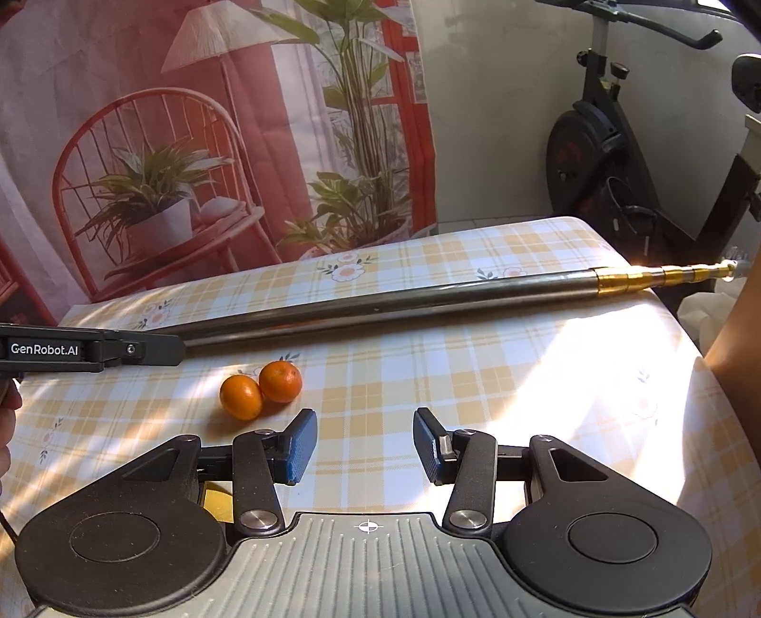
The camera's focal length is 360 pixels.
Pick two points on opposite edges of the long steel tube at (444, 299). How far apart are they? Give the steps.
Actual size ≈ 2.6 cm
Edges: (442, 285), (446, 313)
Size in the image = √((446 − 442)² + (313 − 285)²) = 28 px
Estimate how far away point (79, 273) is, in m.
0.550
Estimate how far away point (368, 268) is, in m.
0.413
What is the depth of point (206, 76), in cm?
49.1
